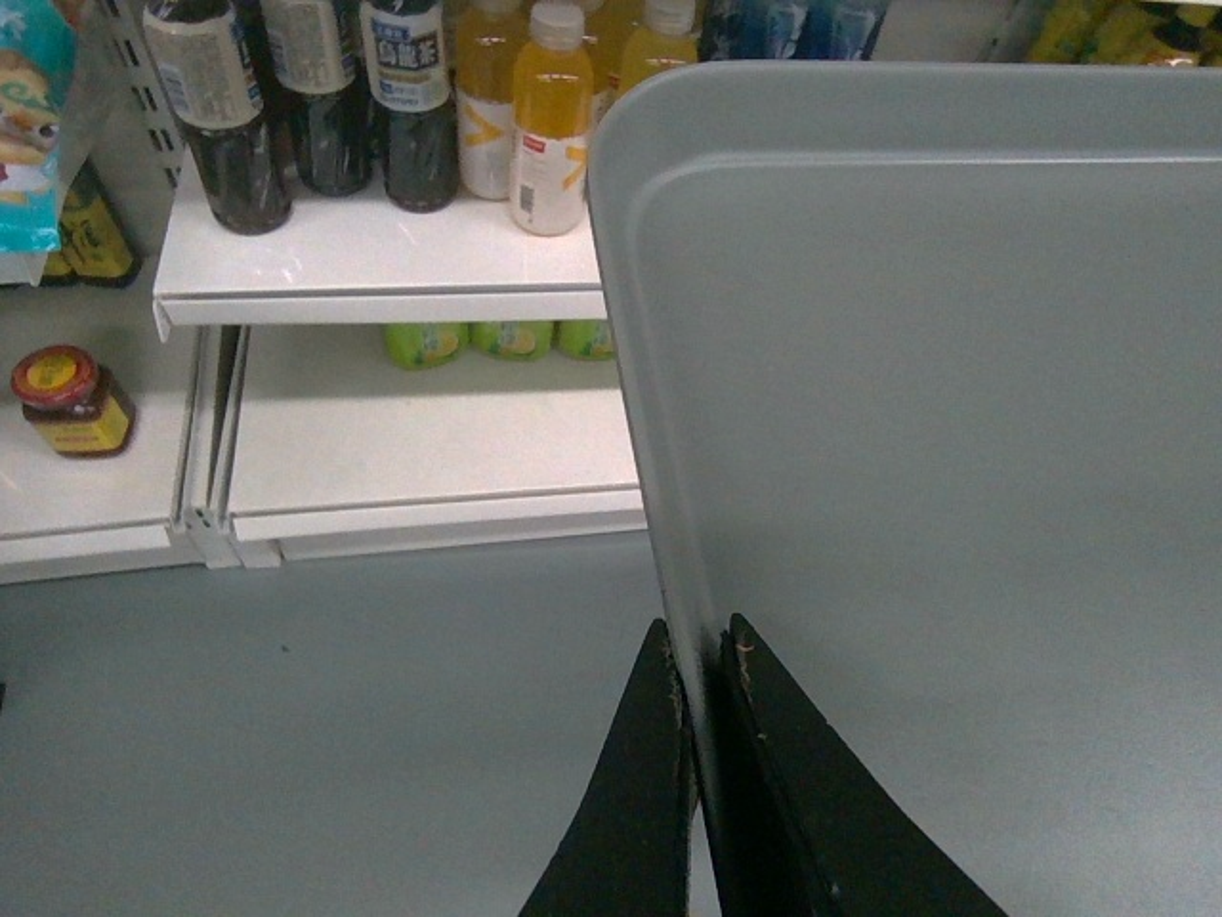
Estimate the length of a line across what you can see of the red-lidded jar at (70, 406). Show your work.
Actual size ≈ 9.0 cm
Endpoints: (42, 435), (108, 369)
Size in the image = √((108 - 42)² + (435 - 369)²) = 93 px
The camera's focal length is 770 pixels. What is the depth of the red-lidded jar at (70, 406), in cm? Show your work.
Distance from the camera = focal length · actual size / size in the image = 770 · 9.0 / 93 = 74.5 cm
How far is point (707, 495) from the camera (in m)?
0.114
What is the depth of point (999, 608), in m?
0.109
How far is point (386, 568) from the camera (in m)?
0.973
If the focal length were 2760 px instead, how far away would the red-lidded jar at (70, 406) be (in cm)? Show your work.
Distance from the camera = focal length · actual size / size in the image = 2760 · 9.0 / 93 = 267.1 cm
